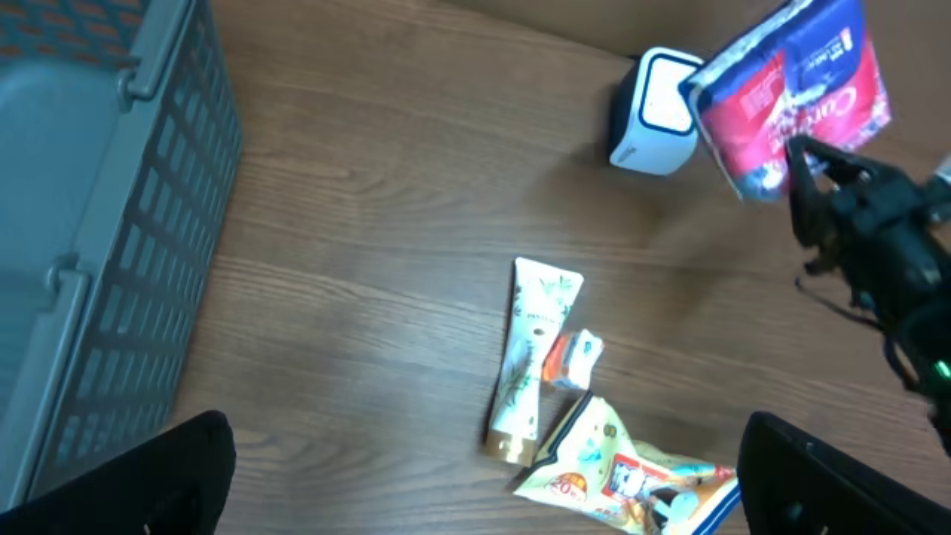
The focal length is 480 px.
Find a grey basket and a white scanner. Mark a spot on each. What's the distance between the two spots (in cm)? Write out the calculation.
Grey basket: pixel (104, 222), depth ≈ 23.4 cm
White scanner: pixel (654, 133), depth ≈ 55.2 cm
Offset across the image ≈ 40.9 cm
Depth offset = 55.2 − 23.4 = 31.8 cm
Distance = √(offset across the image² + depth offset²) = √(40.9² + 31.8²) = 51.8 cm
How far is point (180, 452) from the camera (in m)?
0.077
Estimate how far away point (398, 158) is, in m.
0.549
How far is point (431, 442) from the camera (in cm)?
49.1
